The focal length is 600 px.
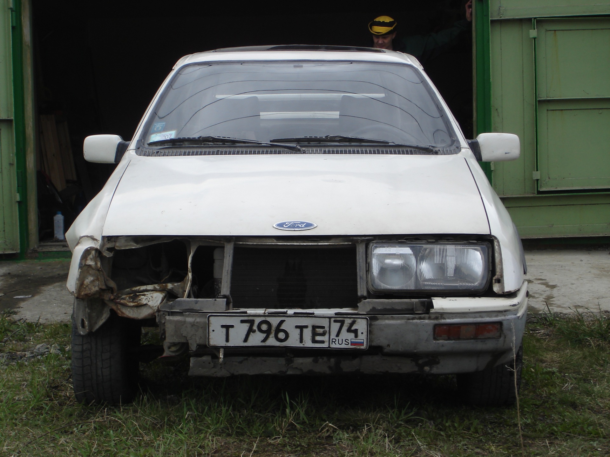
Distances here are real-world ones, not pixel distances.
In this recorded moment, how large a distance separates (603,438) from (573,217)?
3.92 m

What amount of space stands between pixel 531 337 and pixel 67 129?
23.3ft

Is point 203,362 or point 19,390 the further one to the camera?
point 19,390

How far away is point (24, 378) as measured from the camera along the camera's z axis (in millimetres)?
2834

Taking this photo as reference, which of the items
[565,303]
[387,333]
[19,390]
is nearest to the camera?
[387,333]

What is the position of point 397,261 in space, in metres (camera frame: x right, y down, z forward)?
(0.33, 0.12, 2.11)

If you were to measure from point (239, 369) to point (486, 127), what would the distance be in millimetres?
4372

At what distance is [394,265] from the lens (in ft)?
6.92

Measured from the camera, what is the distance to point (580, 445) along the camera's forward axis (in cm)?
218

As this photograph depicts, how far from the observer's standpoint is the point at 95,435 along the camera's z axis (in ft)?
7.40

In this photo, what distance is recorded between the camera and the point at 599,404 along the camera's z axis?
2539 mm

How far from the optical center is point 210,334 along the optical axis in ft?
6.64

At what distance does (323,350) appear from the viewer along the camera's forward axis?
2.11 meters

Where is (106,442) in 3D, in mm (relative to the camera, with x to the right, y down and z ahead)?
(-730, 791, 2203)

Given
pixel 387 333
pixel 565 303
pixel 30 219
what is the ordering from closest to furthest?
pixel 387 333 < pixel 565 303 < pixel 30 219

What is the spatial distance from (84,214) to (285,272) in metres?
0.85

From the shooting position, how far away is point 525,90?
5.72 meters

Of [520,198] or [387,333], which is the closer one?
[387,333]

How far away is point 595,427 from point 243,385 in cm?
142

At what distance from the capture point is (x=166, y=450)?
2117 millimetres

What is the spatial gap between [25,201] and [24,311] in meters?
1.82

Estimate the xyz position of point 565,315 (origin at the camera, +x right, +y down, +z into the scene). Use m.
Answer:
(1.62, 0.54, 3.72)

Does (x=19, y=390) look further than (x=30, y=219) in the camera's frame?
No
